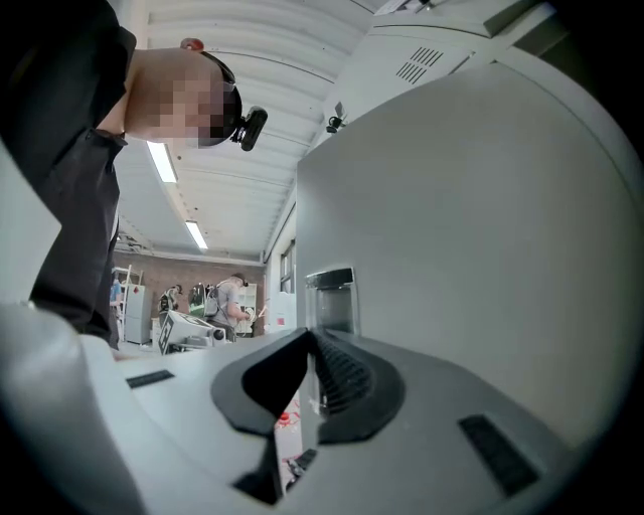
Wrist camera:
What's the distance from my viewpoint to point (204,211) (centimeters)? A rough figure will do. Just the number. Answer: 248
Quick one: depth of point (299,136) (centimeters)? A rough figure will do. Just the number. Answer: 144
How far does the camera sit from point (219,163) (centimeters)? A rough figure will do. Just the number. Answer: 161
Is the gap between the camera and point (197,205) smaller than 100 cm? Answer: No
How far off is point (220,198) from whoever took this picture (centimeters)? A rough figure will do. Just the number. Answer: 223
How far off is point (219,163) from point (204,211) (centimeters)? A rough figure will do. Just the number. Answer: 130
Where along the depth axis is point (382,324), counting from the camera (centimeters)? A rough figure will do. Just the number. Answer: 10
